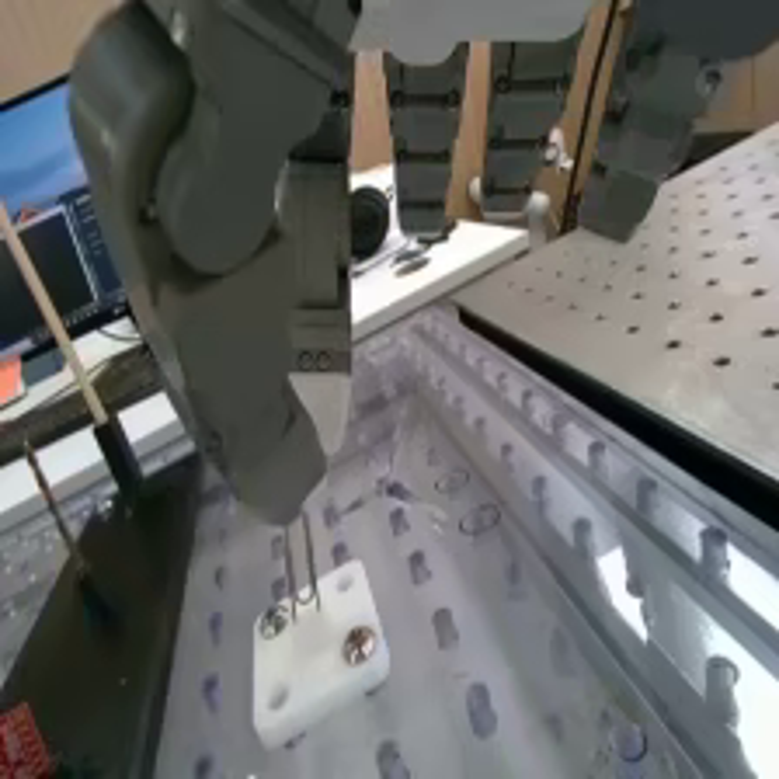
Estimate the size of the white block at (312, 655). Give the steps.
Physical size ≈ 3.8 cm
Edge pixels: (281, 604), (343, 705)
Apparent size = √((343 − 281)² + (705 − 604)²) = 119 px
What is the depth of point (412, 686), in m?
0.130
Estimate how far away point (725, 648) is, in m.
0.110
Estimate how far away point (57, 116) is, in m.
0.839
